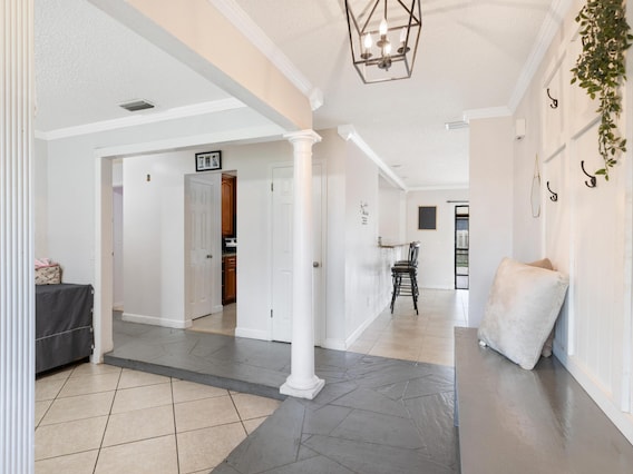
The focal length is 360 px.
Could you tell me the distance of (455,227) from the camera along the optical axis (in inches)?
327

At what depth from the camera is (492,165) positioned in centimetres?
315

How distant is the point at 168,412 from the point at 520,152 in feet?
10.5

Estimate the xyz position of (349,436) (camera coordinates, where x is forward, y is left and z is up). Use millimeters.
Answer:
(2174, -192, -1191)

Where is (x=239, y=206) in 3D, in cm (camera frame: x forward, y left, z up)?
(411, 89, 35)

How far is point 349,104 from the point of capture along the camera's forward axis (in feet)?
10.1

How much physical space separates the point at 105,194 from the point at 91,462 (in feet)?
8.09

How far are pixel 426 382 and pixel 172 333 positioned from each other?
288cm

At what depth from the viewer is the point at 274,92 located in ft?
7.41

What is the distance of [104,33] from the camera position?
6.46ft

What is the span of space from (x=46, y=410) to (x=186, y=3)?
112 inches

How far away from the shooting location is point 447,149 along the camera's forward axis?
4711 millimetres

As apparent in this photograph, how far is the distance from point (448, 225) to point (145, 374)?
22.7 feet

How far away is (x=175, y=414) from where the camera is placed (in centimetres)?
251

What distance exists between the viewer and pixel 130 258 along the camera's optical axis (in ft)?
15.6

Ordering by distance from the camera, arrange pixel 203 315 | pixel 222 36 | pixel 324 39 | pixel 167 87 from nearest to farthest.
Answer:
pixel 222 36
pixel 324 39
pixel 167 87
pixel 203 315

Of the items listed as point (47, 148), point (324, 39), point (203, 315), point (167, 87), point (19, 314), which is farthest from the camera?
point (203, 315)

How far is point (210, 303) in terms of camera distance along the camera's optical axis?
512 cm

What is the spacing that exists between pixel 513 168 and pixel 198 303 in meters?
3.97

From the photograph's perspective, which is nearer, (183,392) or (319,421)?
(319,421)

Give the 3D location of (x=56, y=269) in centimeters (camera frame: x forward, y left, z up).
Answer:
(364, 268, -34)

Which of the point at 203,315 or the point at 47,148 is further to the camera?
the point at 203,315

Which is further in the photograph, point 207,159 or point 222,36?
point 207,159
